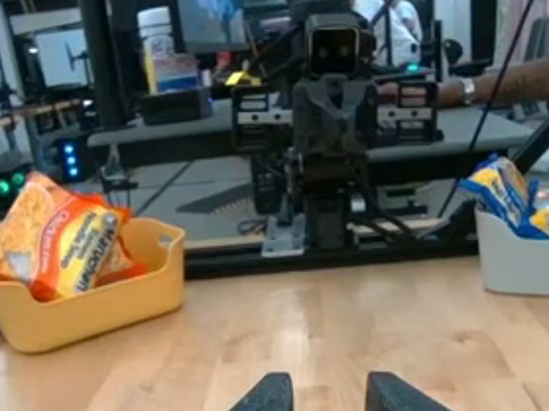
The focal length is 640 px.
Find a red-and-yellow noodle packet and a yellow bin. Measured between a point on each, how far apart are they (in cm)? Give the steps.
Red-and-yellow noodle packet: at (54, 248), depth ≈ 61.0 cm
Yellow bin: at (40, 325), depth ≈ 59.2 cm
Offset across the image ≈ 7.3 cm
Depth offset = 61.0 − 59.2 = 1.8 cm
Straight-line distance = √(offset across the image² + depth offset²) = √(7.3² + 1.8²) = 7.5 cm
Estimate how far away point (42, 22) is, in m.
4.955
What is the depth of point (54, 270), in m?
0.603
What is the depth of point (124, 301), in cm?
63.1
